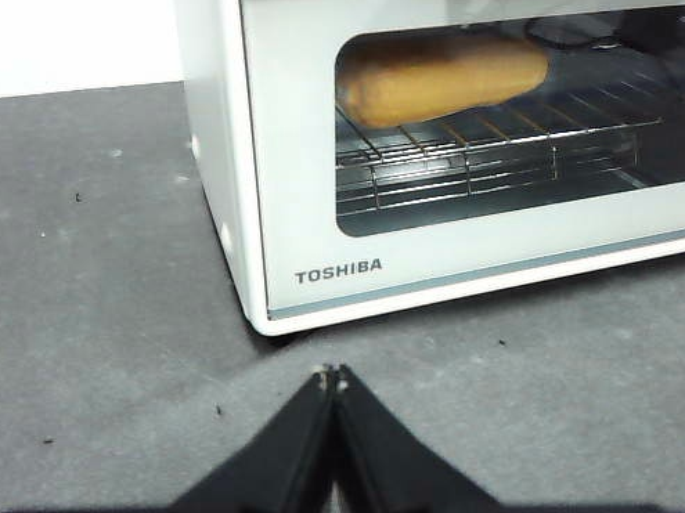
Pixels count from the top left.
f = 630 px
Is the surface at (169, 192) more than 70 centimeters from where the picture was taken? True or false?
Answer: False.
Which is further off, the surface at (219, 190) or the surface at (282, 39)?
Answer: surface at (219, 190)
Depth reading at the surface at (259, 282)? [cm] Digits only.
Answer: 28.3
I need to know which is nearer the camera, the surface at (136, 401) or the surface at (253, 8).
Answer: surface at (253, 8)
